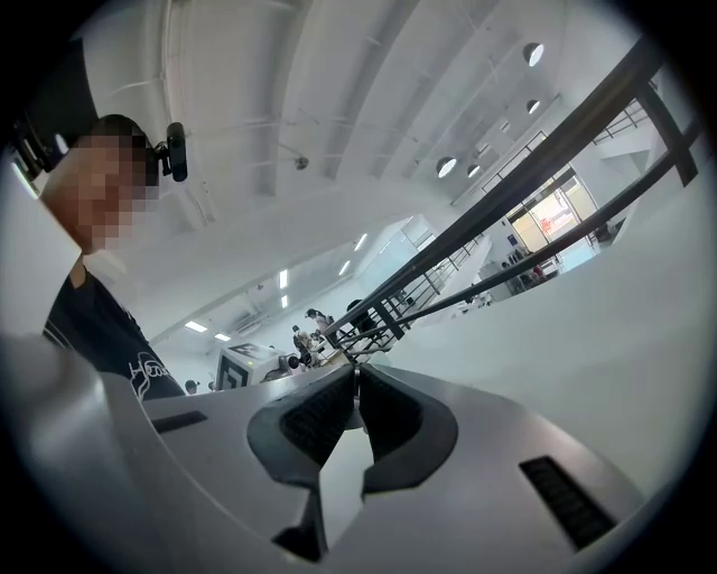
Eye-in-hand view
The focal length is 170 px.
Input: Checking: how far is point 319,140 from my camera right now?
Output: roughly 272.4 centimetres
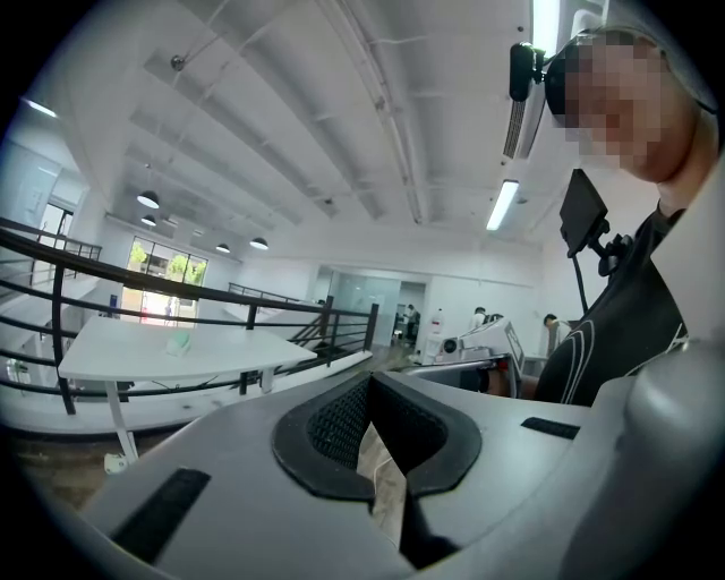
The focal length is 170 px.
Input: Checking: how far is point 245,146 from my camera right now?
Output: roughly 266.0 centimetres
